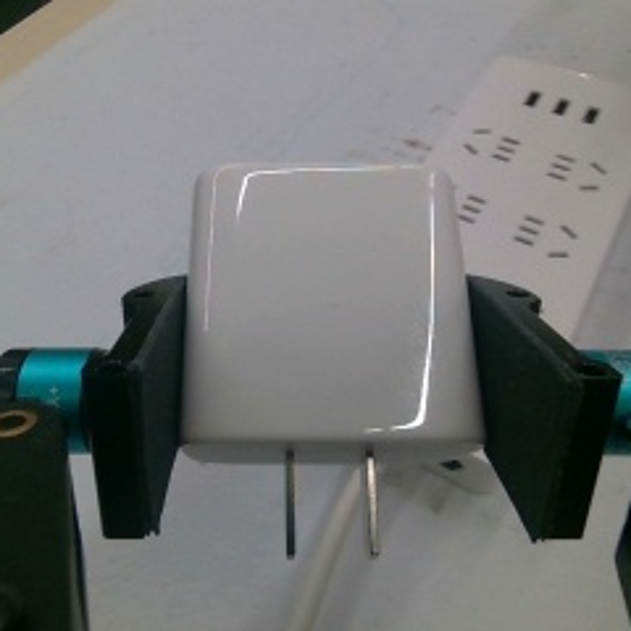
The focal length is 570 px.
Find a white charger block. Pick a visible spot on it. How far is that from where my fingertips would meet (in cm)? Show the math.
Where the fingertips would meet: pixel (322, 353), depth ≈ 11.4 cm
White charger block: pixel (332, 374), depth ≈ 8.3 cm
Forward = object depth - fingertip depth = 8.3 - 11.4 = -3.1 cm
Right of the fingertips ≈ -0.1 cm
Down from the fingertips ≈ 0.1 cm
Total distance = √(forward² + right² + down²) = √((-3.1)² + (-0.1)² + 0.1²) = 3.1 cm
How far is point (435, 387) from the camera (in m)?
0.084
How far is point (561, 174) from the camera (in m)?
0.253
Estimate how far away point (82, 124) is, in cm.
34.8
